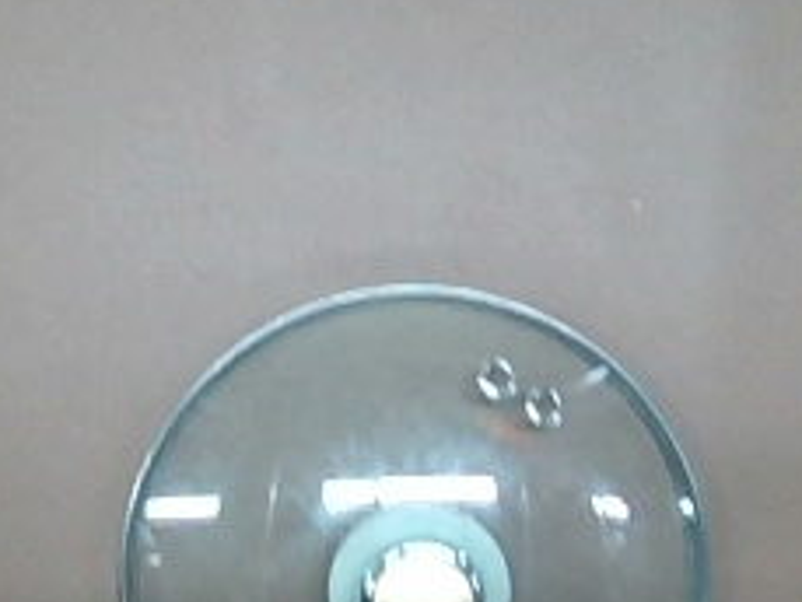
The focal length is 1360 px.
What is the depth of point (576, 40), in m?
0.538
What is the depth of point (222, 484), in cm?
55.5
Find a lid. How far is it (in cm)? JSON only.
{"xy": [418, 568], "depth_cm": 51.2}
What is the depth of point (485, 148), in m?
0.542
